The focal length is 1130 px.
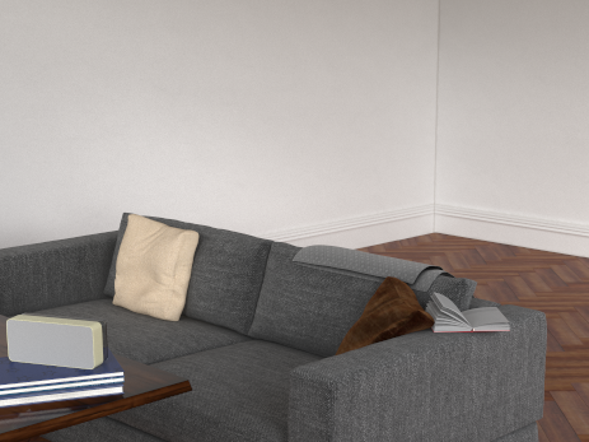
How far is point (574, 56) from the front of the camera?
838 centimetres

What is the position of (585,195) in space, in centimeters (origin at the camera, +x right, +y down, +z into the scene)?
(219, -19, 845)

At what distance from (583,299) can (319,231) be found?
7.17 ft

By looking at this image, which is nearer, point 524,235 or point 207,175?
point 207,175

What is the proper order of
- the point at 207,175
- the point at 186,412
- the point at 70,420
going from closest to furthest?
the point at 70,420, the point at 186,412, the point at 207,175

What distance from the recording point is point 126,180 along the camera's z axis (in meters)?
7.25

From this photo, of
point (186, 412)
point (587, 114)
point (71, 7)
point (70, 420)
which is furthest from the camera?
point (587, 114)

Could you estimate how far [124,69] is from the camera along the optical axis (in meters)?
7.14

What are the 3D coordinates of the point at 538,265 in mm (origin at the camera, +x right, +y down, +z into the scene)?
(1786, 326, 8200)

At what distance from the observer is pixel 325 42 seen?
8357 millimetres

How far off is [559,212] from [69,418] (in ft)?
20.6

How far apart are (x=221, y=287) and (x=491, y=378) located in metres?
1.50

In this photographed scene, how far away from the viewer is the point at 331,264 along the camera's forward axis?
15.6 feet

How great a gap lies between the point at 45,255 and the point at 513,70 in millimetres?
4523

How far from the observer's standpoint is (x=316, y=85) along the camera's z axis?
8.35 meters

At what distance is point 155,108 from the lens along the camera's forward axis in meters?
7.35

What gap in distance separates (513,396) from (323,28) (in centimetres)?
458

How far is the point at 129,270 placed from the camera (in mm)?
5476

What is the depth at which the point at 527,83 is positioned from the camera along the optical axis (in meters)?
8.70

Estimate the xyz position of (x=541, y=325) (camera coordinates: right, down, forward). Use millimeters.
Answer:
(962, 406, 4357)

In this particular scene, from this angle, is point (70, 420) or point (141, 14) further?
point (141, 14)

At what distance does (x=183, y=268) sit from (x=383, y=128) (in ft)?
13.0

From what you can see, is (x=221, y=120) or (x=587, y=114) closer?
(x=221, y=120)
